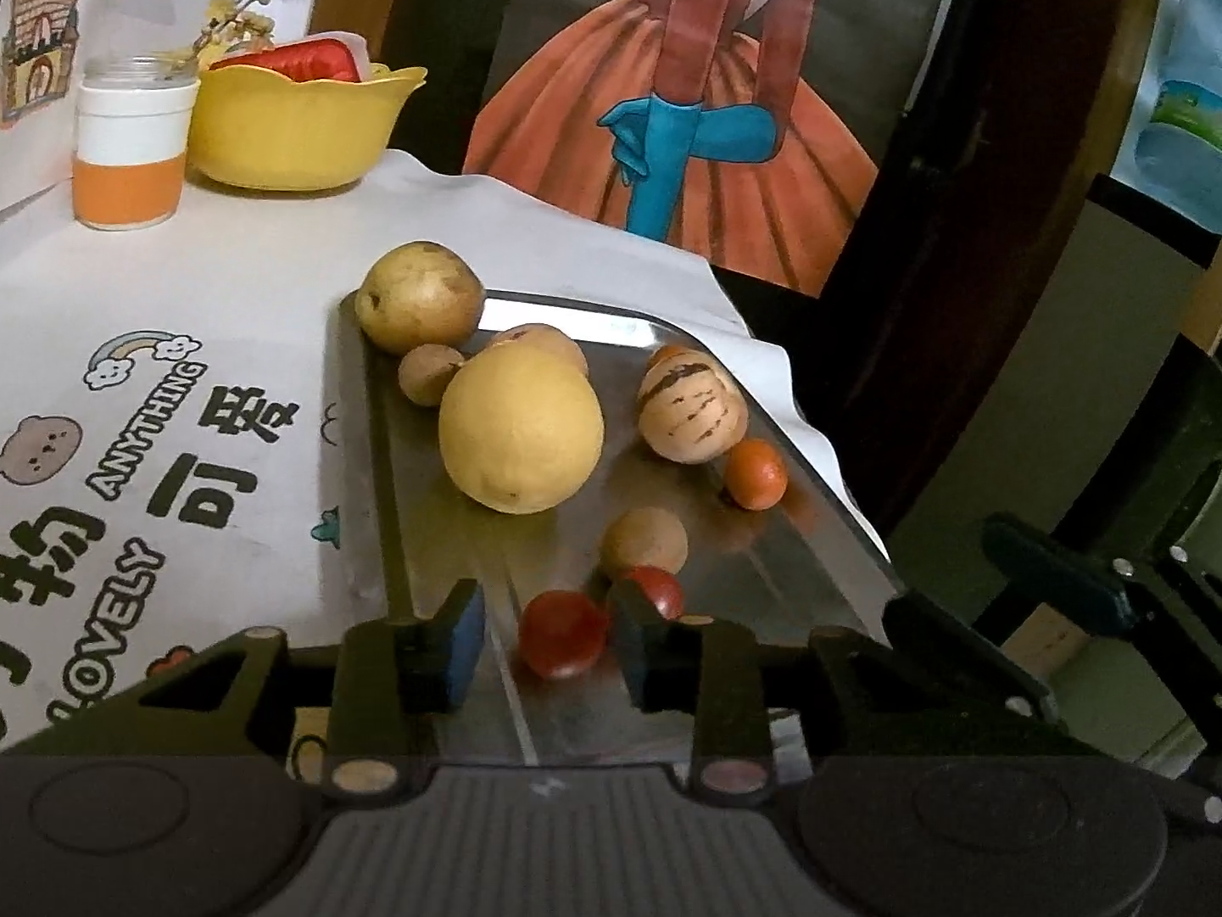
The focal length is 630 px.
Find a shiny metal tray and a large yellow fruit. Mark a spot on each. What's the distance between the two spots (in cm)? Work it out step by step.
Shiny metal tray: pixel (786, 571), depth ≈ 23.2 cm
Large yellow fruit: pixel (522, 425), depth ≈ 19.7 cm
Offset across the image ≈ 11.6 cm
Depth offset = 23.2 - 19.7 = 3.5 cm
Distance = sqrt(offset across the image^2 + depth offset^2) = sqrt(11.6^2 + 3.5^2) = 12.1 cm
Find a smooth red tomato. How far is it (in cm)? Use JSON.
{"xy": [565, 629], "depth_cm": 16.3}
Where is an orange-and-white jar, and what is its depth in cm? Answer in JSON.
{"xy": [136, 103], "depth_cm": 26.7}
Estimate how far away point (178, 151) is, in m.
0.317
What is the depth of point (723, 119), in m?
0.765
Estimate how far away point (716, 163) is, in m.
0.806
